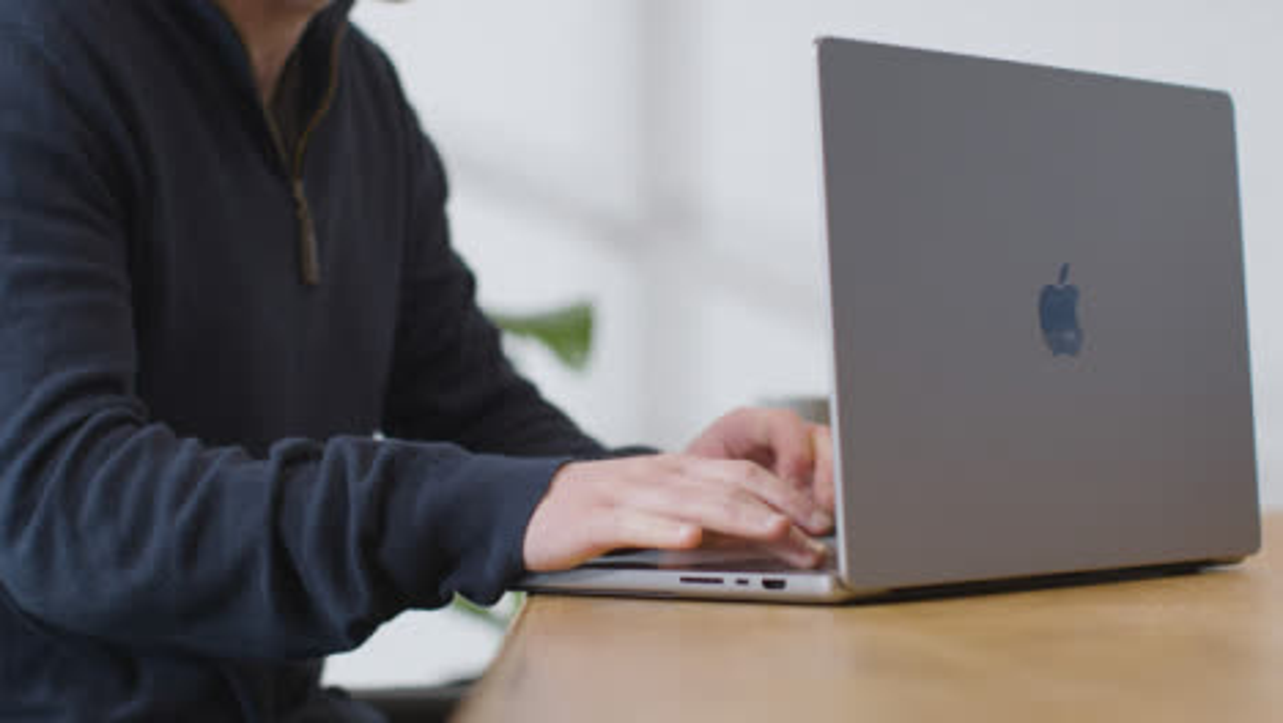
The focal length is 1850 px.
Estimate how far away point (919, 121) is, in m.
0.849
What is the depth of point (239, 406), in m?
1.128
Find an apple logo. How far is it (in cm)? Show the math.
Pixel: (1062, 316)
Opposite edges: (1062, 267), (1065, 354)
Size in the image = sqrt((1065 - 1062)**2 + (354 - 267)**2) = 87 px
Actual size ~ 4.2 cm
Distance from the camera = focal length * actual size / size in the image = 1850 * 4.2 / 87 = 89.3 cm
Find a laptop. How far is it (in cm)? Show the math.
Pixel: (1012, 335)
Opposite edges: (886, 592), (1133, 83)
Size in the image = sqrt((1133 - 886)**2 + (592 - 83)**2) = 566 px
Actual size ~ 26.9 cm
Distance from the camera = focal length * actual size / size in the image = 1850 * 26.9 / 566 = 87.9 cm
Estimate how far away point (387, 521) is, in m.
0.840
